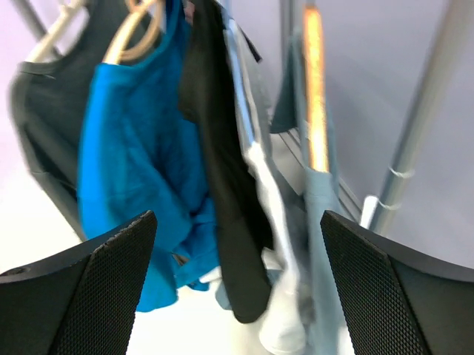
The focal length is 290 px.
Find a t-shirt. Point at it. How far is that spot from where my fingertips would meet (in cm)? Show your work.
Where the fingertips would meet: at (236, 218), depth ≈ 14.9 cm
T-shirt: at (206, 88), depth ≈ 24.7 cm
Ahead = object depth - fingertip depth = 24.7 - 14.9 = 9.8 cm
Right of the fingertips ≈ -2.7 cm
Down from the fingertips ≈ -9.8 cm
Distance = sqrt(ahead^2 + right^2 + down^2) = sqrt(9.8^2 + (-2.7)^2 + (-9.8)^2) = 14.1 cm
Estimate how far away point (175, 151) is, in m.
0.433
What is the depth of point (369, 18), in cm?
43.3
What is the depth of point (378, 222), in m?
0.369
